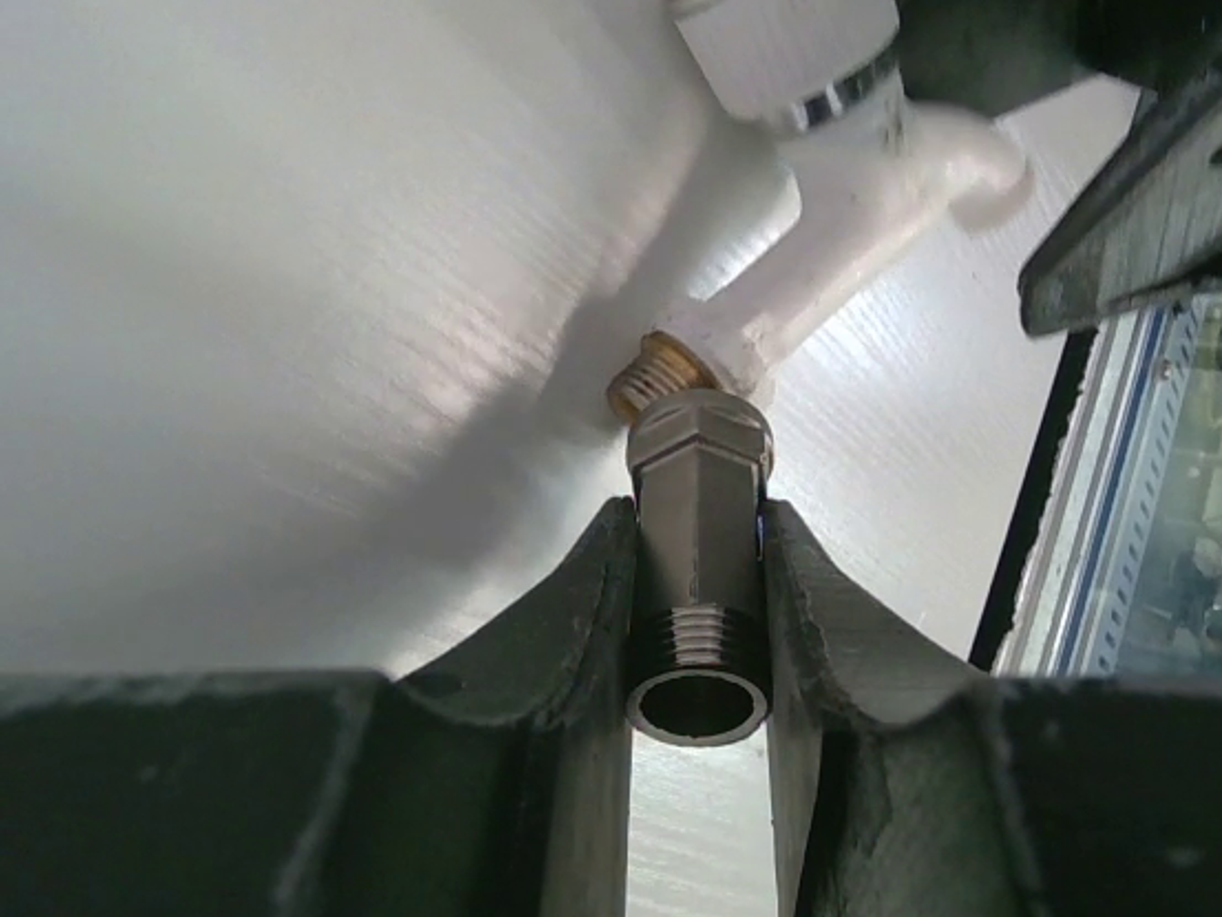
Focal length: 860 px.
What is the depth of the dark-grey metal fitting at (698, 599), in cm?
13.8
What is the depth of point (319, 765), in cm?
3.3
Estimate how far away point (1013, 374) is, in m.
0.301
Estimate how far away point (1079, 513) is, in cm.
36.1
